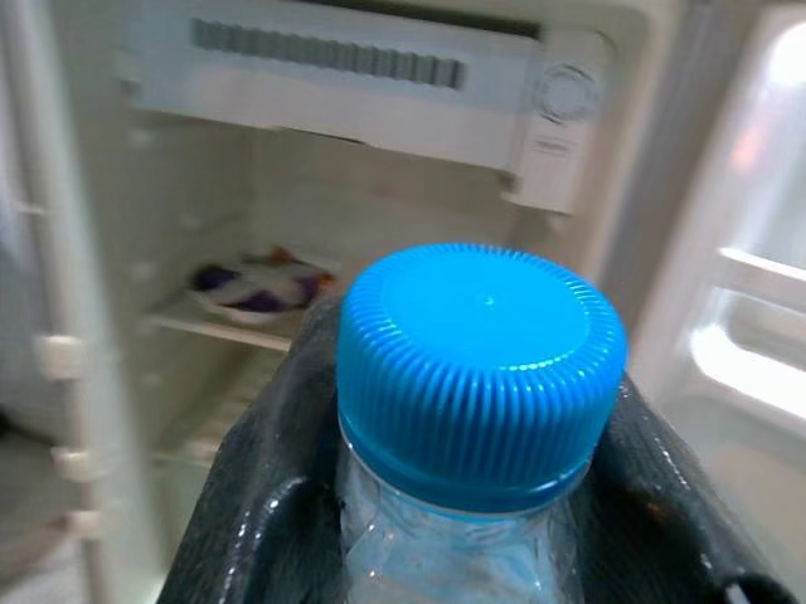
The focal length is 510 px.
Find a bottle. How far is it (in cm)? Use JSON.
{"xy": [480, 361], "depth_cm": 5.6}
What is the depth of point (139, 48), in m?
0.412
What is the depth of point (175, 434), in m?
0.604
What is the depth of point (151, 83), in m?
0.425
